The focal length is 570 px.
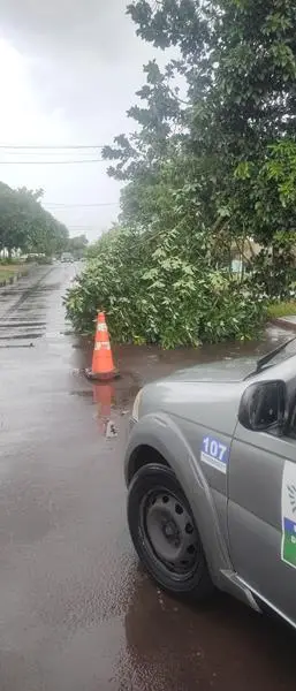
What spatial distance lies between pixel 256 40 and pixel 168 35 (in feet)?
9.15

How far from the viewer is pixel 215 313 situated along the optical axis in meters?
11.0

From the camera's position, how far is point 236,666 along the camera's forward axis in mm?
2475

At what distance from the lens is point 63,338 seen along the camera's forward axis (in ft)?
38.4

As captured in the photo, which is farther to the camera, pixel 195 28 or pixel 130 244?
pixel 130 244

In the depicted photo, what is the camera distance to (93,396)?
23.2 ft

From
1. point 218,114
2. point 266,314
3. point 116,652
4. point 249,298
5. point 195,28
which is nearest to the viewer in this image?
point 116,652

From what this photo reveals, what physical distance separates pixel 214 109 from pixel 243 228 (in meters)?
1.72

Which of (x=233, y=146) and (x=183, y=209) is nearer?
(x=233, y=146)

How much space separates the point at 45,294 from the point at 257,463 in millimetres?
22884

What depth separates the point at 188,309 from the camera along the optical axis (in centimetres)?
1090

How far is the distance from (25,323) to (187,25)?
811 centimetres

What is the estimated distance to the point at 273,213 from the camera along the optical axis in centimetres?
718

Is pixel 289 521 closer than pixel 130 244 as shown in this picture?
Yes

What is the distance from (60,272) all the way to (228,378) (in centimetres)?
4913

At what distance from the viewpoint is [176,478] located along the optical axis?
2.76 m

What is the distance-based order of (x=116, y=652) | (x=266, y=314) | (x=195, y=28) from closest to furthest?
(x=116, y=652), (x=195, y=28), (x=266, y=314)

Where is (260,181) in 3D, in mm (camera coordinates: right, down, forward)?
(1378, -2004, 6984)

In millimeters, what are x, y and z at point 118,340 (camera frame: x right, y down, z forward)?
(-581, -101, 11094)

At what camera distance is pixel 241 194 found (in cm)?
744

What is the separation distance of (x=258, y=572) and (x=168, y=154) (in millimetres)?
9621

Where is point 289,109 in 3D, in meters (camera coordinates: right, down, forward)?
(1.80, -2.99, 7.26)

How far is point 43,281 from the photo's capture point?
35312mm
